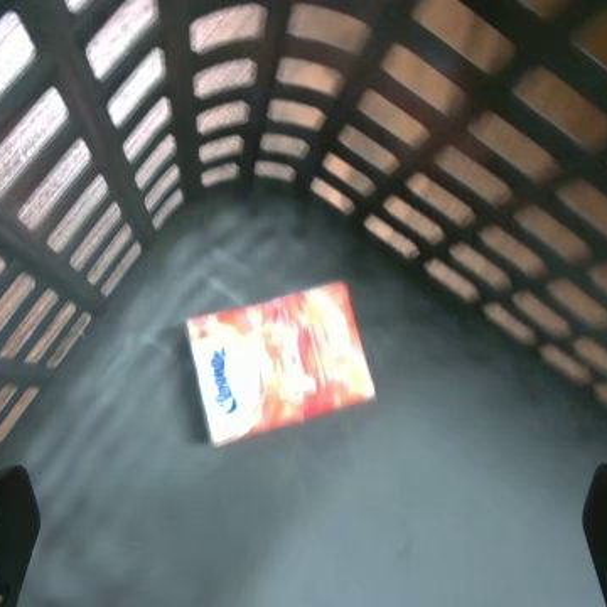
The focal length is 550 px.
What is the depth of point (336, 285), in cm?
24.8
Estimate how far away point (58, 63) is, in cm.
11.3
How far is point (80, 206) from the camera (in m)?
0.16
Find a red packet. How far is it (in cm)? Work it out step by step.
Location: (284, 373)
Edges: (200, 382), (359, 343)
Span in pixels = sqrt((359 - 200)^2 + (382 - 343)^2) = 164 px
True span: about 7.1 cm
Depth = focal length * true span / span in pixels = 550 * 7.1 / 164 = 23.8 cm
